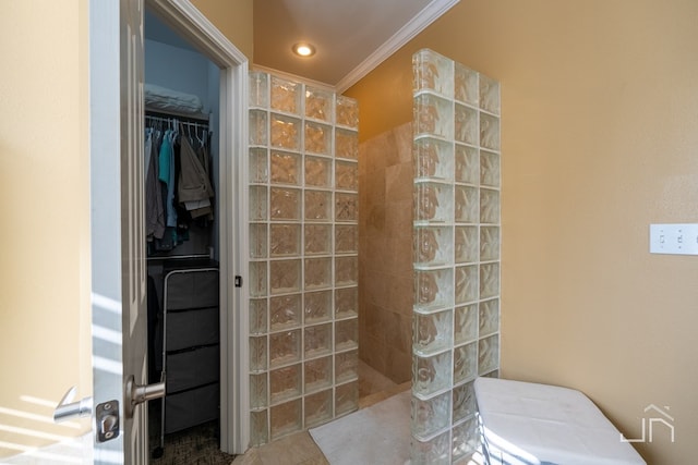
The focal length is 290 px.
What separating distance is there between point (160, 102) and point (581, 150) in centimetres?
257

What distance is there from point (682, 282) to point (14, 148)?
6.77 feet

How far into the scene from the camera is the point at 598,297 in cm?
122

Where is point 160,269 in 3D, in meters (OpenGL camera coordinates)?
(-1.33, -0.26, -2.05)

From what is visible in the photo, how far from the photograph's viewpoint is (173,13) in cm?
121

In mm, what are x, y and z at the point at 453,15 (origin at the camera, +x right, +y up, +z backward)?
(661, 1376, -1837)

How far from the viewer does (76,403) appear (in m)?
0.47

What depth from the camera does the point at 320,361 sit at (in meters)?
1.82

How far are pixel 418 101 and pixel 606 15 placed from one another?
2.67 ft

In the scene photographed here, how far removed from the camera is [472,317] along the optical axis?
1.47 metres

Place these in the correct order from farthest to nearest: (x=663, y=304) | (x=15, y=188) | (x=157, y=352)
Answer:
(x=157, y=352) → (x=663, y=304) → (x=15, y=188)

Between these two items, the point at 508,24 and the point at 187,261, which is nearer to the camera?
the point at 508,24

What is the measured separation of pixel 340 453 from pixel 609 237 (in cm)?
164

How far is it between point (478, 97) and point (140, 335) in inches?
65.9

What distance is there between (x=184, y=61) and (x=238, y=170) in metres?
1.65

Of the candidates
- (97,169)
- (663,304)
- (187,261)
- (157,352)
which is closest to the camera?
(97,169)

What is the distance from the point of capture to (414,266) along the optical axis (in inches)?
51.9

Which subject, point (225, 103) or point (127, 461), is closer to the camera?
point (127, 461)

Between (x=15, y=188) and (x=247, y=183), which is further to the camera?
(x=247, y=183)

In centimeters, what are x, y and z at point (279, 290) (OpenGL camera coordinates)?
(-40, -33, -167)

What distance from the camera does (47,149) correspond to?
75 centimetres

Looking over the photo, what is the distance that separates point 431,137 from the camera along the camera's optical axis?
127cm

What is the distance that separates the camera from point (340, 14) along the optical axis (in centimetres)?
203
